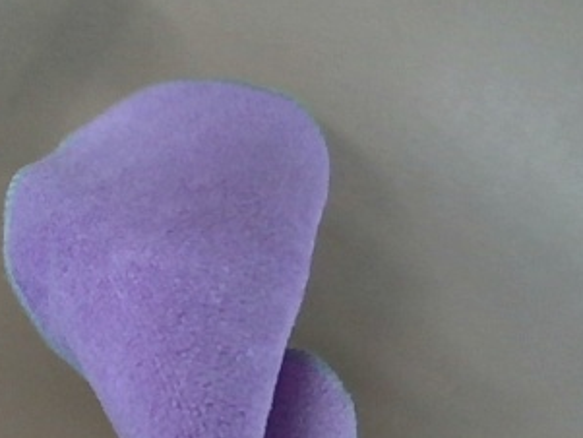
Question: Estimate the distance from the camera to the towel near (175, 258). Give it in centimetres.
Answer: Roughly 19.5 centimetres.

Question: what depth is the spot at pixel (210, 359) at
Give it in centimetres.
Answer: Roughly 17.1 centimetres.

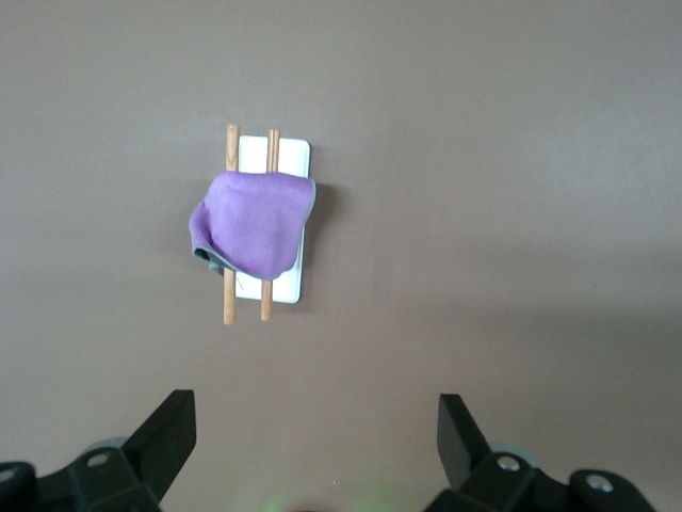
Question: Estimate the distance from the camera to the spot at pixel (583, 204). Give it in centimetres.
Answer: Roughly 57.1 centimetres.

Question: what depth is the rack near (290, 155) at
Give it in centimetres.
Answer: Roughly 59.6 centimetres.

